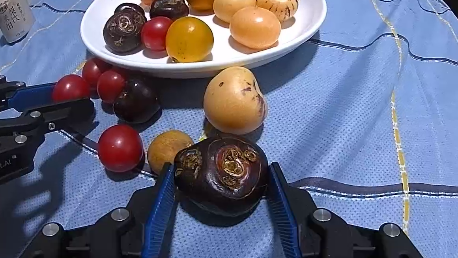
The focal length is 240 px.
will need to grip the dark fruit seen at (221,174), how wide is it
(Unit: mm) 44 mm
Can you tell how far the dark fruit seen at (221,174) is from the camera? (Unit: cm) 10.7 cm
